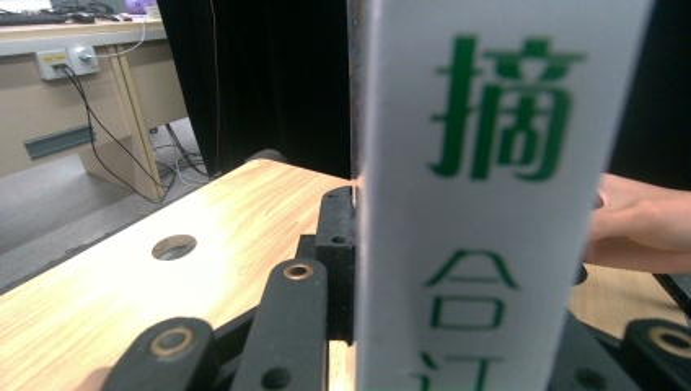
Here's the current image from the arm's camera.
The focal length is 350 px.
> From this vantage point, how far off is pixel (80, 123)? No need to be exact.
roughly 1.3 m
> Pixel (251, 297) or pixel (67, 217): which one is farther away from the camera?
pixel (67, 217)
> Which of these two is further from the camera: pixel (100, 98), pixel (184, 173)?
pixel (184, 173)
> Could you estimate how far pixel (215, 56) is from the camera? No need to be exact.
roughly 1.3 m
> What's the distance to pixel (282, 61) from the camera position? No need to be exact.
roughly 1.5 m
